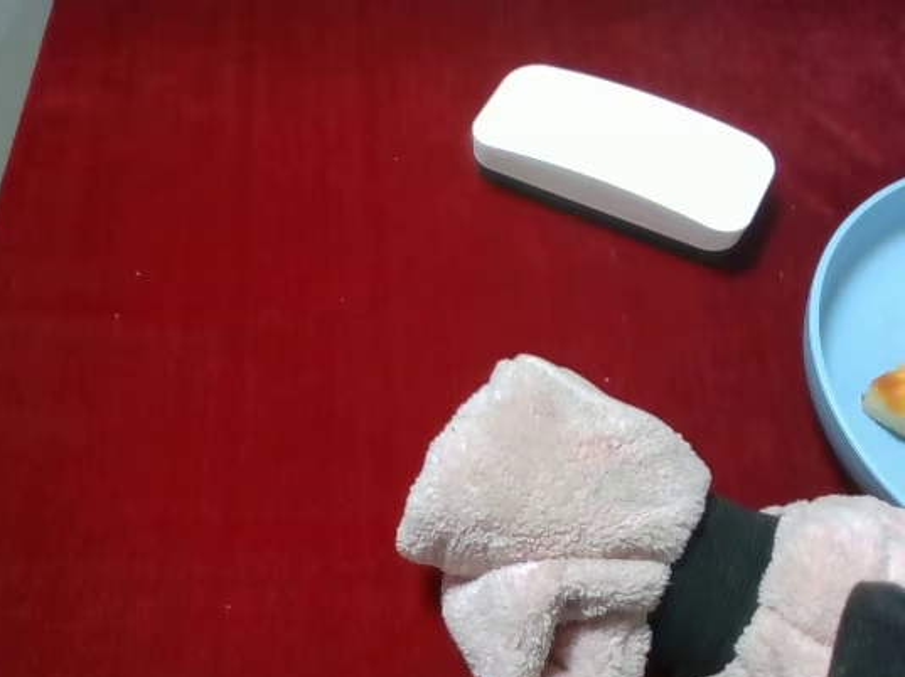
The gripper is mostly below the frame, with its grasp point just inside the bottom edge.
[request] Straight-line distance, gripper fingertips to the plate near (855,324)?
(A) 16.0 inches
(B) 10.9 inches
[reply] (A)
